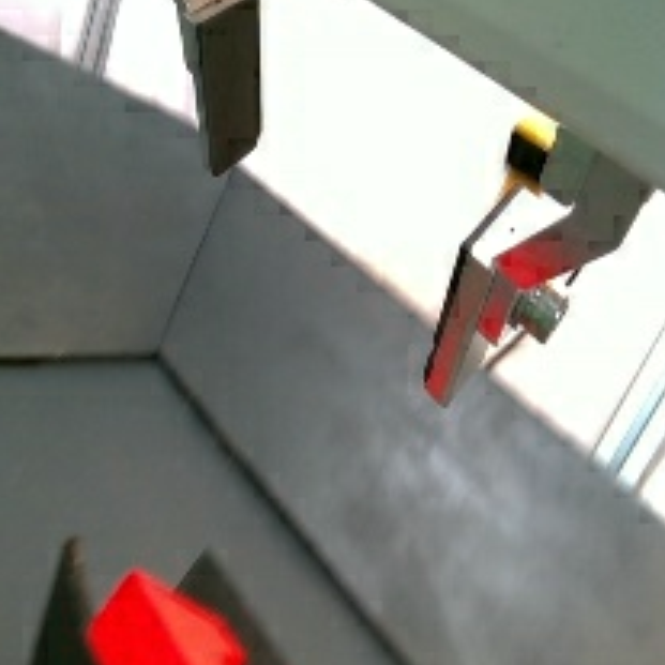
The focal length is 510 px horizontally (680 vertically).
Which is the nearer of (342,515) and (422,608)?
(422,608)

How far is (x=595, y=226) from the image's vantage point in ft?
0.29

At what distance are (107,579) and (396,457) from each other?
0.786 ft

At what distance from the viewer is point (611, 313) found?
51.1cm

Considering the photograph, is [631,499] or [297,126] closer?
[631,499]

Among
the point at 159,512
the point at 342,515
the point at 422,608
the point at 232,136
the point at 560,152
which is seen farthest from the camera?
the point at 342,515

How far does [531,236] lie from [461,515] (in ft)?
1.11

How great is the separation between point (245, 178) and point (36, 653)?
47.0 cm

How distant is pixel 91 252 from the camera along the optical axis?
43.7 centimetres

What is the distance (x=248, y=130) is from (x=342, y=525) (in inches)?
11.72

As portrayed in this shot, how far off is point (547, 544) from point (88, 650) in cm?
33.6

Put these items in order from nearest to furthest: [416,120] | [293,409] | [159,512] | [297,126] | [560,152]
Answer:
[560,152] < [159,512] < [293,409] < [416,120] < [297,126]

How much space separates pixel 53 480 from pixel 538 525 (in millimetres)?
357

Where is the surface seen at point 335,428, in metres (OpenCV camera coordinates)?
(0.002, 0.064, 0.445)

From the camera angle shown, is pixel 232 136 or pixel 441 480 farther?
pixel 441 480

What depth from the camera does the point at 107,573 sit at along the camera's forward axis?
0.941 ft

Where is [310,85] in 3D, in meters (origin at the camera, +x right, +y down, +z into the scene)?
(-0.031, -0.252, 0.687)

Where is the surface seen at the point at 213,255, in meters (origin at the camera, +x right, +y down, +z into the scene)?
(-0.131, -0.064, 0.547)

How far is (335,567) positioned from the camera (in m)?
0.39

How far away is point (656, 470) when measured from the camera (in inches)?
18.00

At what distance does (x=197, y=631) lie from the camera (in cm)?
20.9

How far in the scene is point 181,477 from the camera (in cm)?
38.8

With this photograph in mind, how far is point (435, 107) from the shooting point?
605 mm
